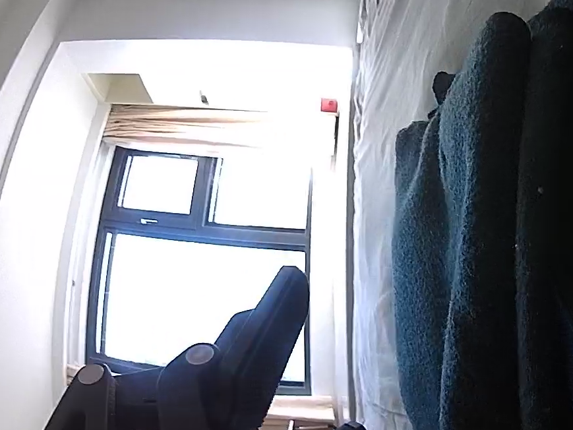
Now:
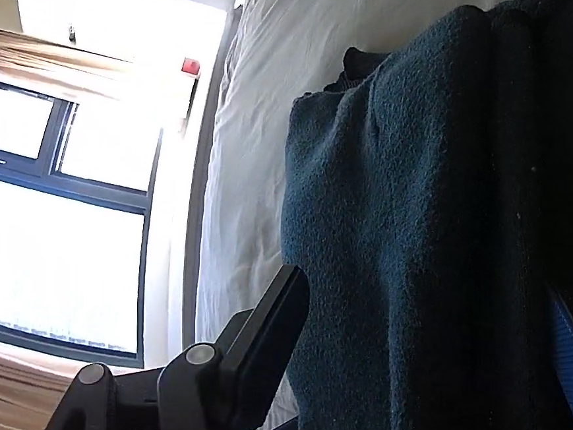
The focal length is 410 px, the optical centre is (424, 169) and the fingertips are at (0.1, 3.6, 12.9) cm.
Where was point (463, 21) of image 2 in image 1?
[491, 32]
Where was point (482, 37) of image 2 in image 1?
[515, 46]
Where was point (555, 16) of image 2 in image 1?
out of view
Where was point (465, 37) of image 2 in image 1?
[494, 50]
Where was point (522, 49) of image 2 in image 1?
[550, 52]
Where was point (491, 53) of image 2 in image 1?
[526, 62]
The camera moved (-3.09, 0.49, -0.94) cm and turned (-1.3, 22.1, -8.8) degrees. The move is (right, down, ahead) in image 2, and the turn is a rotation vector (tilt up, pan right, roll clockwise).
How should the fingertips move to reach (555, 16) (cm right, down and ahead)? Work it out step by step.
In image 1: out of view, so can't triangulate
Depth ≈ 14.0 cm
Right of the camera ≈ 4.9 cm
Down from the camera ≈ -5.7 cm
Offset = (right, down, depth) - fingertips = (4.9, -5.7, 14.0) - (0.1, 3.6, 12.9) = (4.8, -9.3, 1.1) cm
Would the fingertips close on that exact spot? no
